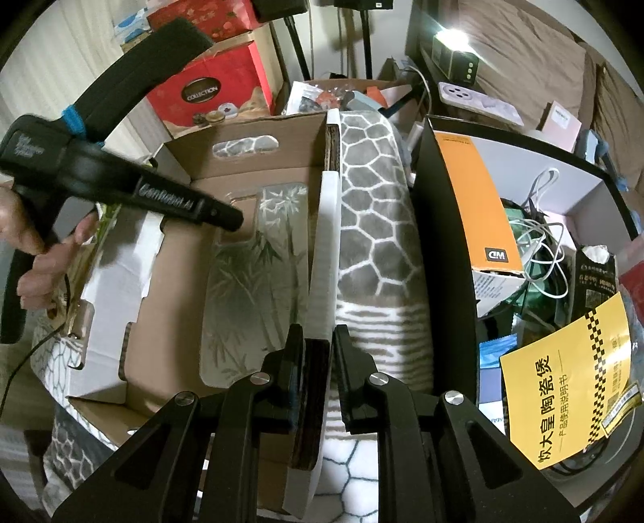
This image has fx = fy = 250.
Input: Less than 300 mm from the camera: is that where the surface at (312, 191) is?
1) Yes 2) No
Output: 1
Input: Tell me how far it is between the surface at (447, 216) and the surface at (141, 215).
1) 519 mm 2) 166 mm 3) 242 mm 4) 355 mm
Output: 3
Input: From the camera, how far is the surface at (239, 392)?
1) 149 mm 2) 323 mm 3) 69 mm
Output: 3
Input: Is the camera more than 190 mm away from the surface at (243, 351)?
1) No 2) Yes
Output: 1
